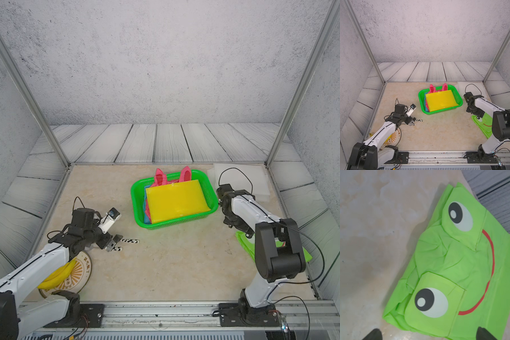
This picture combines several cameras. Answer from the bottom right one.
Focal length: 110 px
Q1. If the end effector should aim straight at the lime-green frog-faced folded raincoat seen at (458,264), what in-plane move is needed? Measure in cm. Just the number. Positive means right and up.
A1. [+5, +1]

Q2. The lime-green frog-faced folded raincoat seen at (458,264): how far in front of the fingers, along the direction the hand points? Measure in cm. Just the number.
A2. 10

